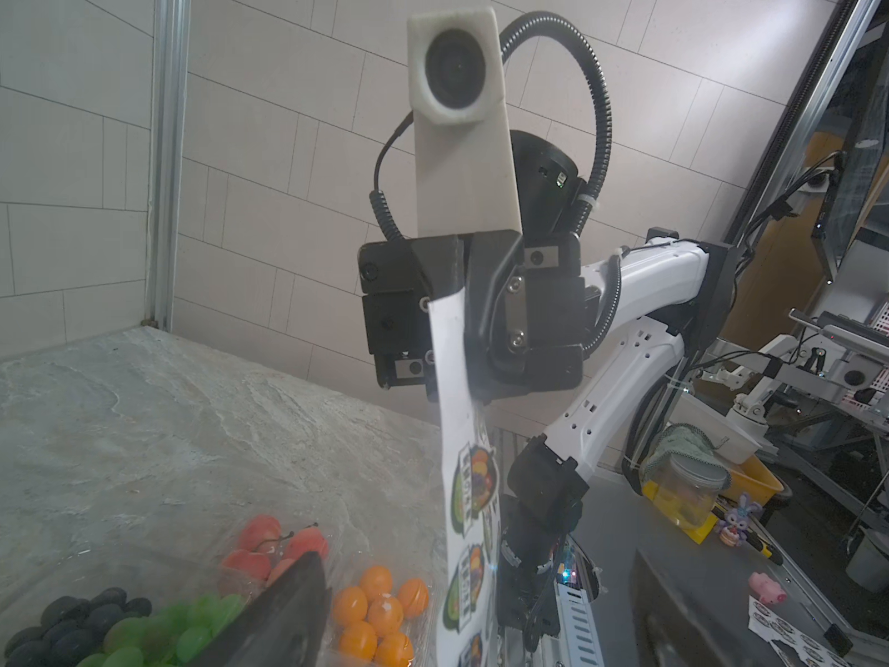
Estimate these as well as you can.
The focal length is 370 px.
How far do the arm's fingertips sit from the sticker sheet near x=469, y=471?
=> about 28 millimeters
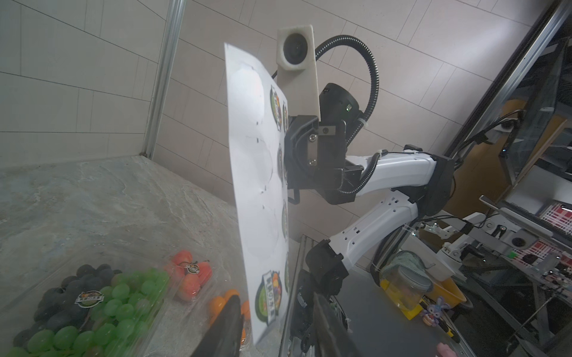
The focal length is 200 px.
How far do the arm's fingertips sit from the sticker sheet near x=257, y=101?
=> about 88 millimeters
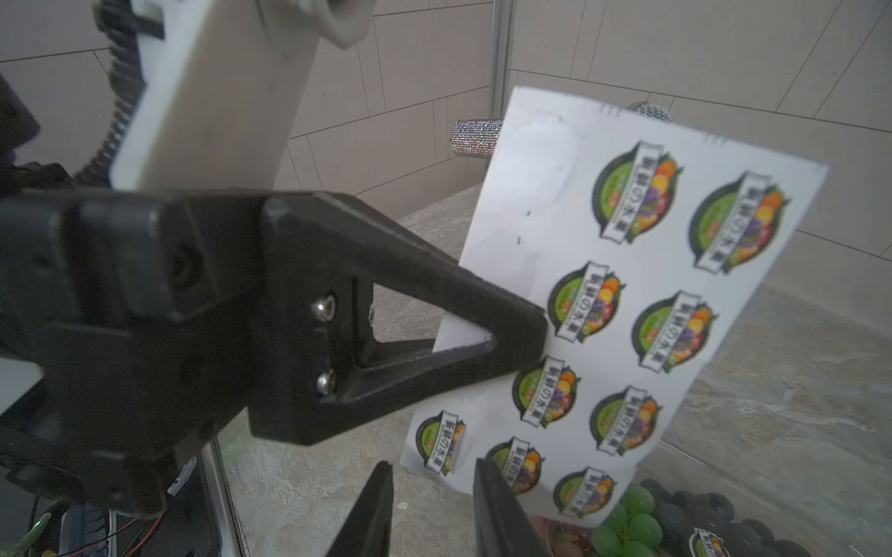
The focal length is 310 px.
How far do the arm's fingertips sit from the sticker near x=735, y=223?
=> about 104 millimeters
